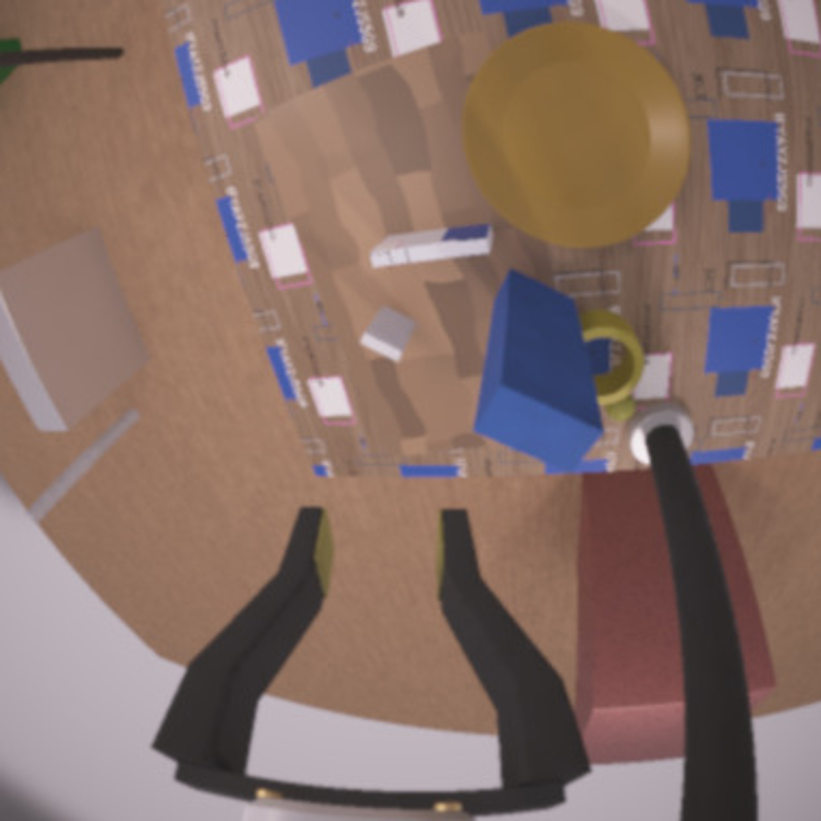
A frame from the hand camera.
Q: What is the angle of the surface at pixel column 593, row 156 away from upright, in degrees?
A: About 90°.
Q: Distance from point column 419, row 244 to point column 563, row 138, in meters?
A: About 0.186 m.
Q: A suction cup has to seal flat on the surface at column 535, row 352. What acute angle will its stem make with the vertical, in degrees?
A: About 90°.
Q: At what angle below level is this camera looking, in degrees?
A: About 52°.
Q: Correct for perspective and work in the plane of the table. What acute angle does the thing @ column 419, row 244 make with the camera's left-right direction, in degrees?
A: About 11°.
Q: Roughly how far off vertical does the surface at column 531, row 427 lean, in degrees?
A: About 90°.
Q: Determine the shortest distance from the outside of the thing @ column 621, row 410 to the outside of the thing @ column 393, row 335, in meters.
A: About 0.251 m.
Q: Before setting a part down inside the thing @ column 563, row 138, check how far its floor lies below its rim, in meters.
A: About 0.015 m.
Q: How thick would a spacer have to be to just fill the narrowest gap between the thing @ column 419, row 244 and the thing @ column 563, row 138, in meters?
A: About 0.018 m.
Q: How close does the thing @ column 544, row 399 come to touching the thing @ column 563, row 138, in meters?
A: About 0.048 m.
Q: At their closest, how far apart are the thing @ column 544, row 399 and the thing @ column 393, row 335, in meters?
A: About 0.098 m.
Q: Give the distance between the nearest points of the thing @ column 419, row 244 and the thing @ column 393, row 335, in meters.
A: About 0.072 m.
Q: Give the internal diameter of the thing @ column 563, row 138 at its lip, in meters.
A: About 0.231 m.
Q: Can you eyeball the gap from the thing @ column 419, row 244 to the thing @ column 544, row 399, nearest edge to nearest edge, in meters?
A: About 0.040 m.
